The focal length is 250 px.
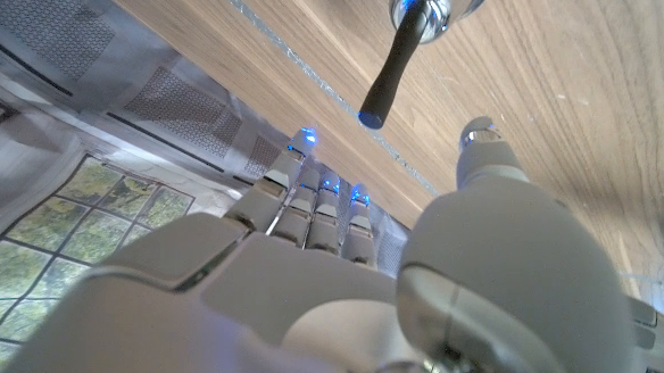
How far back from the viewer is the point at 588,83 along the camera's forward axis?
0.19 m

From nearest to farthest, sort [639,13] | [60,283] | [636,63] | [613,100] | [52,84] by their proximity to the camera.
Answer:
[639,13]
[636,63]
[613,100]
[60,283]
[52,84]

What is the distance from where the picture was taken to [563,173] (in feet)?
0.92

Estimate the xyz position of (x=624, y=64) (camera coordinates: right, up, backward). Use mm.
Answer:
(206, 79, -166)

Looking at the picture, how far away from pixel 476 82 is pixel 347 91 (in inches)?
6.47

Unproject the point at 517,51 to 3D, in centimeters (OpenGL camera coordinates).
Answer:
(14.9, 9.9, -19.4)

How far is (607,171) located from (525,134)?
9.0cm

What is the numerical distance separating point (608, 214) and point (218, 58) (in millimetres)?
607

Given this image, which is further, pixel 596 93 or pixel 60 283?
pixel 60 283

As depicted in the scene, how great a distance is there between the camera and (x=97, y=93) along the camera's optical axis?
43.7 centimetres

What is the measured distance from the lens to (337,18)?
25.4 cm

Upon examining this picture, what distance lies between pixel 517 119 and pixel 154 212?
52.0 centimetres

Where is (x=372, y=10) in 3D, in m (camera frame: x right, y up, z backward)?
(0.037, 0.146, -0.227)

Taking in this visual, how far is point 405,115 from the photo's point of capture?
0.33 metres

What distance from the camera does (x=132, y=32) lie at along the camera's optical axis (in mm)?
469

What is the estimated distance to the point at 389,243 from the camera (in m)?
0.79

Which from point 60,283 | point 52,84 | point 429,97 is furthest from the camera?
point 52,84

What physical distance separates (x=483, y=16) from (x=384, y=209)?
0.61m

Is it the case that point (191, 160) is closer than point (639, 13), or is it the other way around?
point (639, 13)

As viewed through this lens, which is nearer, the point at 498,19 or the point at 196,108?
the point at 498,19

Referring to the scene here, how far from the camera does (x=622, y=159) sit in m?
0.23

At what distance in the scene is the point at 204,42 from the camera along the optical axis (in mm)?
417

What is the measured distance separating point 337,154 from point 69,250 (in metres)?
0.44
